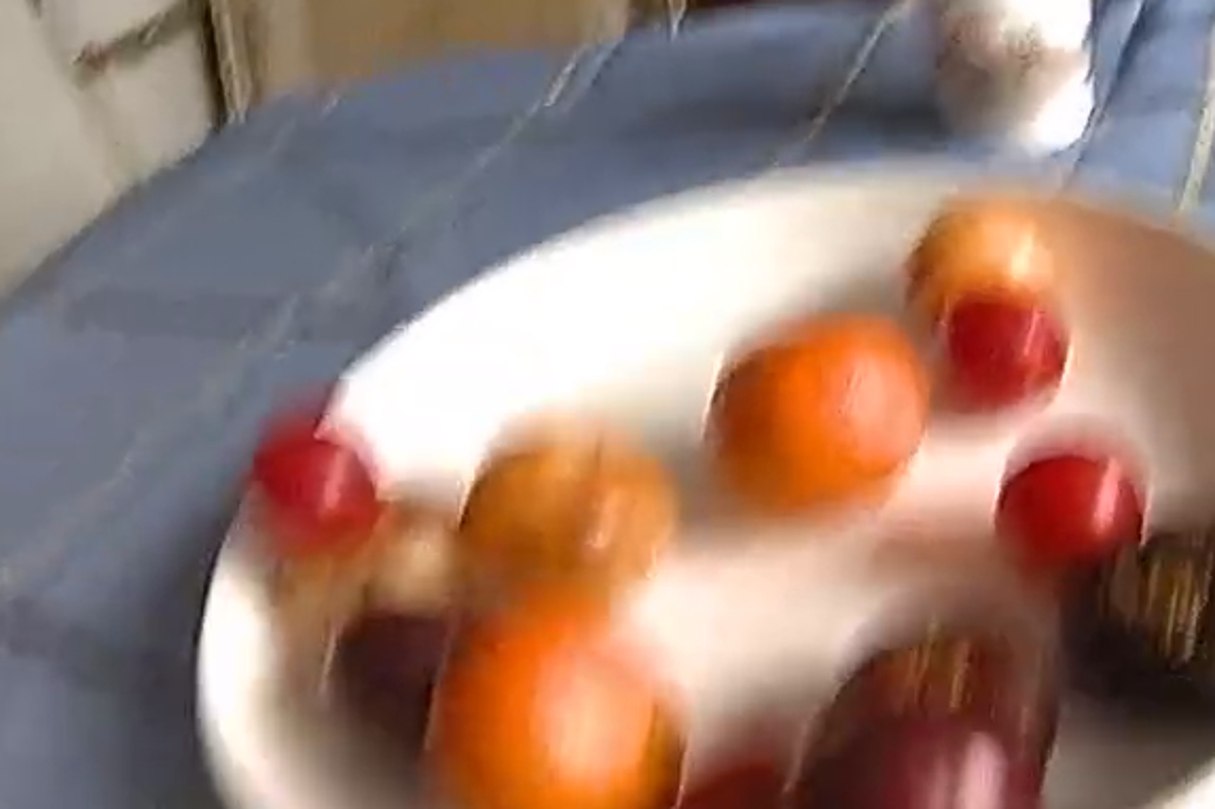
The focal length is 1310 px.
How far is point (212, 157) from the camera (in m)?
0.676
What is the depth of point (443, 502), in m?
0.279
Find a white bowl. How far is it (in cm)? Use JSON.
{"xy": [1213, 363], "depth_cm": 27.5}
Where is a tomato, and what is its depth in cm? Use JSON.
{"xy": [1072, 505], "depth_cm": 23.6}
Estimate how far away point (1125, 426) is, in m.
0.285
